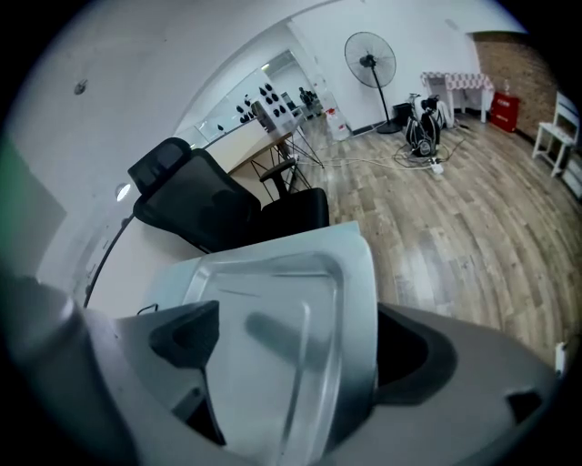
How much larger is the depth of pixel column 221, row 151 than that of pixel column 389, row 250?
Answer:
0.20m
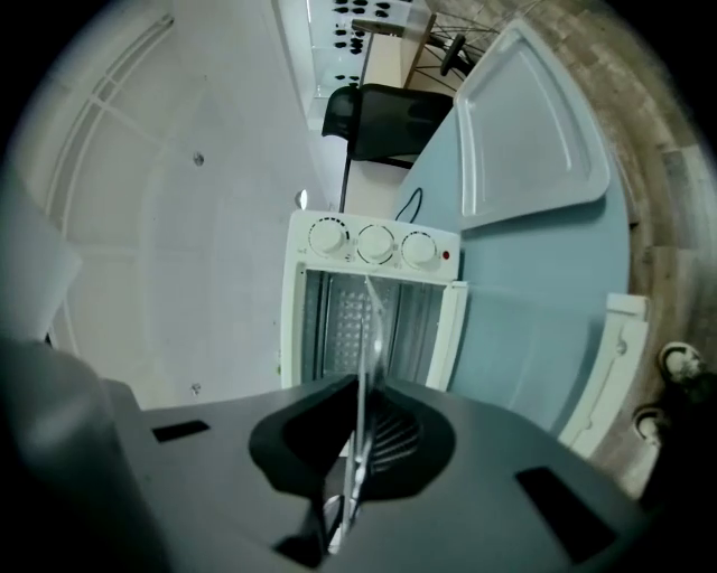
How much larger is the depth of pixel column 254, row 375 than that of pixel column 502, row 364?
Answer:
3.13m
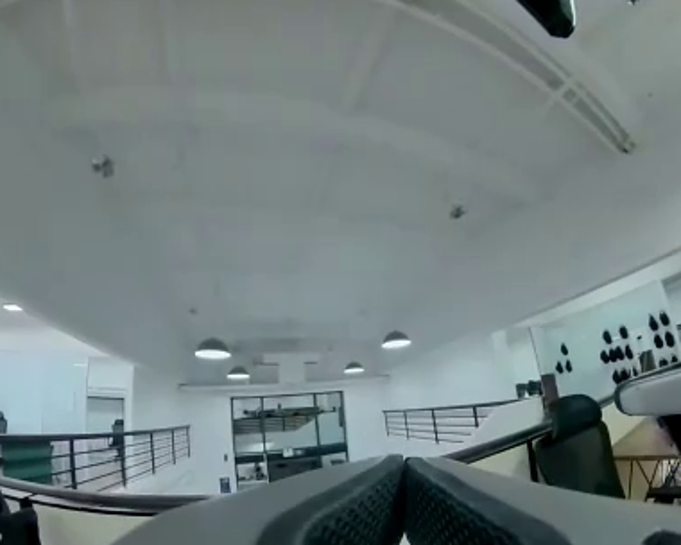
How much larger is the depth of pixel column 599, row 382 than that of pixel column 568, row 298?
Answer:
0.56m
